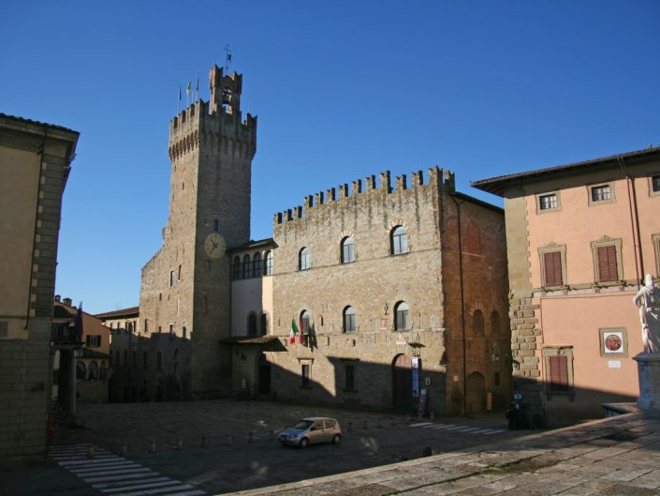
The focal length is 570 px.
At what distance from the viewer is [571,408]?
2238 cm

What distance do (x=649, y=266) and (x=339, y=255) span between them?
17.6m

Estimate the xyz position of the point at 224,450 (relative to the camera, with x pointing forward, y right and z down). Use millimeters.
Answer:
(19189, -3556, 6798)

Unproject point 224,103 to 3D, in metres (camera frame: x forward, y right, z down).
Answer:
(46.20, -8.56, -11.67)

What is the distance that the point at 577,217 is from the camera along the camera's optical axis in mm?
23300

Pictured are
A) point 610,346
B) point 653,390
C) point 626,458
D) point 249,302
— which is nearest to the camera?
point 626,458

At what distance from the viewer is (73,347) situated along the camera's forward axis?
25.1 metres

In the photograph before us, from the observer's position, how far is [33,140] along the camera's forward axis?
58.5ft

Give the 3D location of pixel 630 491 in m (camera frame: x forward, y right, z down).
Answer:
(8.43, 4.47, 3.62)

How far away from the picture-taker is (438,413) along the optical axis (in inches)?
1093

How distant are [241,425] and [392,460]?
427 inches

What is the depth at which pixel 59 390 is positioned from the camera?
30208 mm

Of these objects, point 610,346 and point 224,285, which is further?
point 224,285

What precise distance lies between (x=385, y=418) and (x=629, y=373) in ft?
37.0

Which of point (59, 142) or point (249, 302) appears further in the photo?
point (249, 302)

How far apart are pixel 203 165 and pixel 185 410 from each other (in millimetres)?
18505

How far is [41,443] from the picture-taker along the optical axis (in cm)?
1662

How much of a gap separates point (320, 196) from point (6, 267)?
72.9 ft

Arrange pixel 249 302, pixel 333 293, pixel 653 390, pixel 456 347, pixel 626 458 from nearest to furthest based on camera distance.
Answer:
pixel 626 458
pixel 653 390
pixel 456 347
pixel 333 293
pixel 249 302

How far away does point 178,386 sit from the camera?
136ft

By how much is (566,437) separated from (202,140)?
35676 mm

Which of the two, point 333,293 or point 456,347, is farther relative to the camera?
point 333,293

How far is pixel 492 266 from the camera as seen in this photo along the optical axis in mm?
32449
